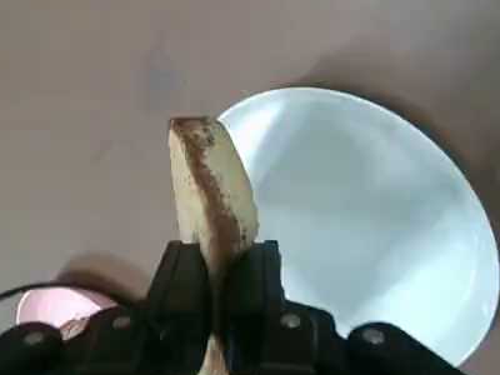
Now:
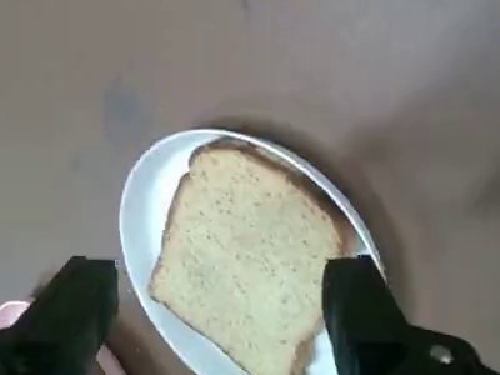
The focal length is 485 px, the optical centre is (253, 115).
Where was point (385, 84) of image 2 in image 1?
[445, 37]
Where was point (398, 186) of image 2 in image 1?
[456, 140]
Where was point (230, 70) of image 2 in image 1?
[279, 33]
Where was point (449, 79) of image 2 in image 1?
out of view
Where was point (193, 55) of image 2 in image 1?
[238, 20]
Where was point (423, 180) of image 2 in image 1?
[483, 132]
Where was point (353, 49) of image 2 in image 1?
[411, 3]
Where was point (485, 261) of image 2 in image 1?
out of view
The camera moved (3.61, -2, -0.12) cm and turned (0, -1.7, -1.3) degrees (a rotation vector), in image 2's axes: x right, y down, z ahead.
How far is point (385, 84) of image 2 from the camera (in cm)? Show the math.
Match in image 1: (445, 37)
Lens distortion: small
Without the rotation = (445, 37) rotated by (0, 1.7, 1.3) degrees = (464, 41)
Shift in x = 464 - 385 = 79 px
Pixels from centre = 464 - 253 = 211 px
Depth = (focal length · move right - pixels from centre · move ahead) / shift = (485 · 3.61 - 211 · (-0.12)) / 79 = (1750.85 - (-25.32)) / 79 = 1776.17 / 79 = 22.5 cm
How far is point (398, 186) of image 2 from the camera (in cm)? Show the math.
Match in image 1: (456, 140)
Lens distortion: small
Without the rotation = (456, 140) rotated by (0, 1.7, 1.3) degrees = (472, 145)
Shift in x = 472 - 398 = 74 px
Pixels from centre = 472 - 253 = 219 px
Depth = (focal length · move right - pixels from centre · move ahead) / shift = (485 · 3.61 - 219 · (-0.12)) / 74 = (1750.85 - (-26.28)) / 74 = 1777.13 / 74 = 24.0 cm
